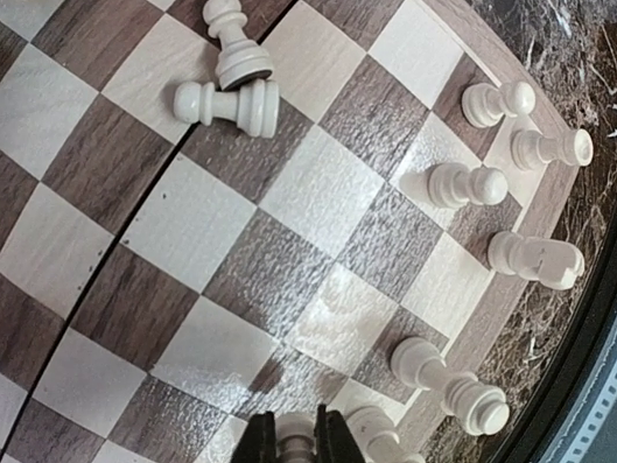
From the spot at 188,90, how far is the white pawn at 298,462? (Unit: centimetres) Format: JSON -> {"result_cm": 9.2}
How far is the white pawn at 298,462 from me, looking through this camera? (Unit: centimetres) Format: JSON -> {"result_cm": 7.0}
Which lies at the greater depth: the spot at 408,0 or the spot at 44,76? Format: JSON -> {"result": "spot at 408,0"}
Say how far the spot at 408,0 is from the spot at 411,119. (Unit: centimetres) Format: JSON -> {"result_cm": 4.4}
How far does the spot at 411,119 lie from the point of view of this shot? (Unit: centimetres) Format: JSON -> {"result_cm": 12.8}
